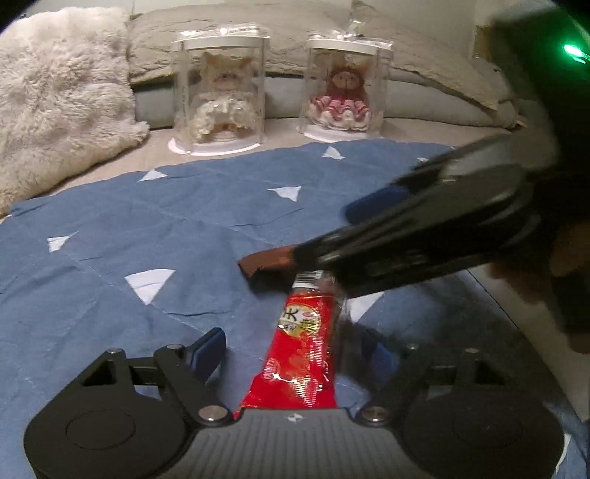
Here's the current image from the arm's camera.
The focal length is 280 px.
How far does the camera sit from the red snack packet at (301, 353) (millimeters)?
145

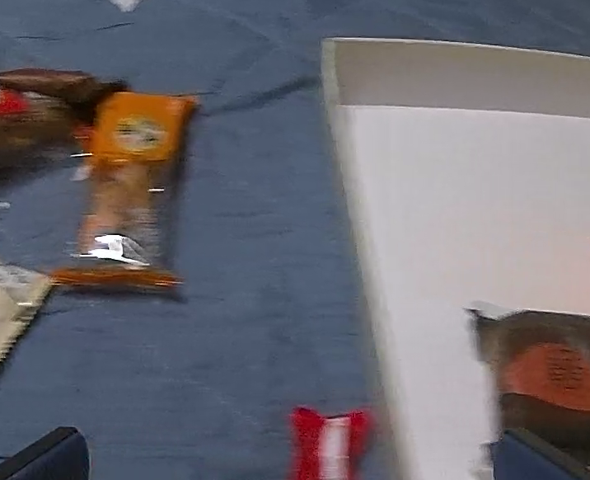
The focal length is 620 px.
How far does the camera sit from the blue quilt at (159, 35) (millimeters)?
401

